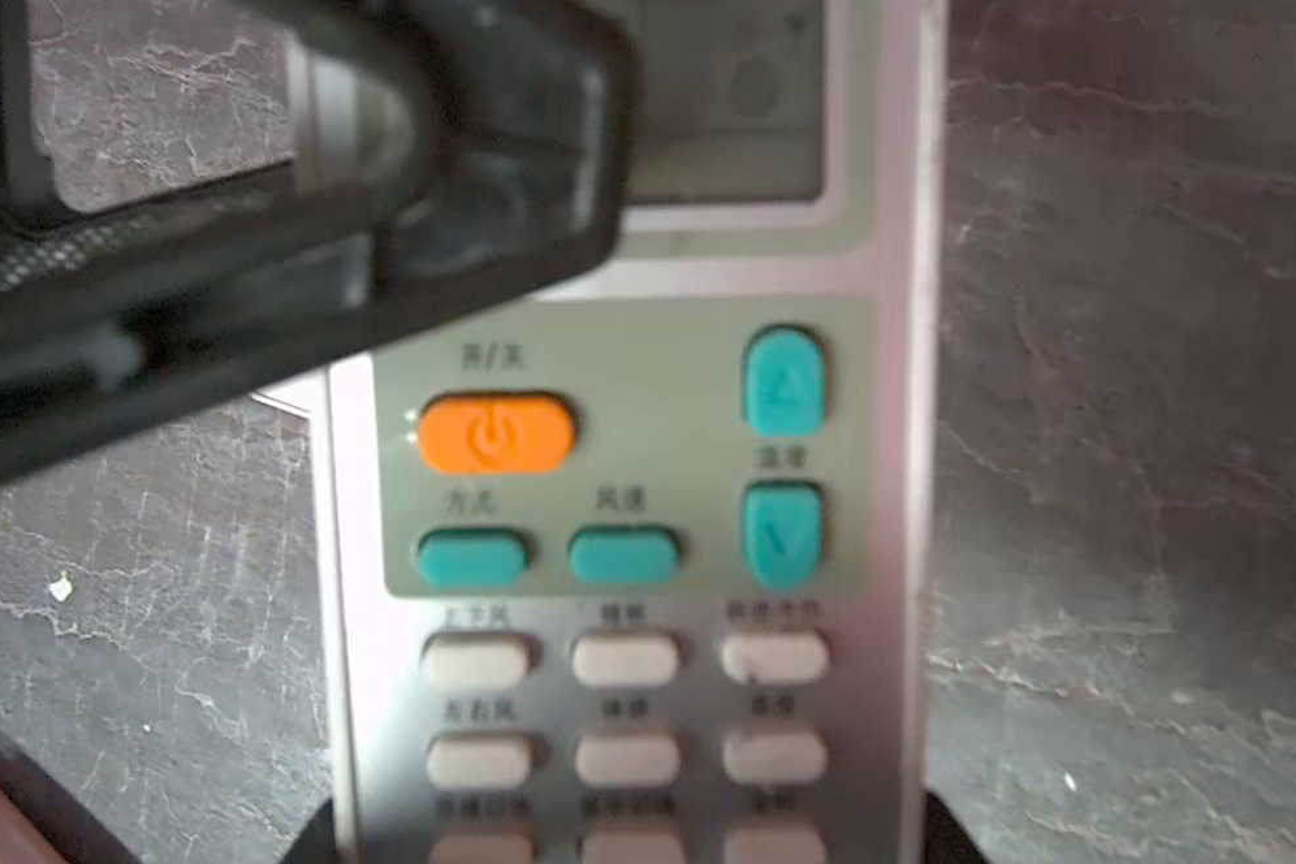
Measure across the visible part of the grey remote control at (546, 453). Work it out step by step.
Real size ≈ 5.4 cm
Edge pixels: (314, 451), (932, 458)
Size in pixels = √((932 - 314)² + (458 - 451)²) = 618 px
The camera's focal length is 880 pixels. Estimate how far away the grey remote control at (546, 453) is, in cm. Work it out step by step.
Distance from the camera = focal length × real size / size in pixels = 880 × 5.4 / 618 = 7.7 cm
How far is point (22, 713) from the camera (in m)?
0.28
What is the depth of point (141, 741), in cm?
26.5
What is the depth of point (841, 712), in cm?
7.9
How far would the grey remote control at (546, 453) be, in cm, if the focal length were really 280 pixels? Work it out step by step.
Distance from the camera = focal length × real size / size in pixels = 280 × 5.4 / 618 = 2.4 cm
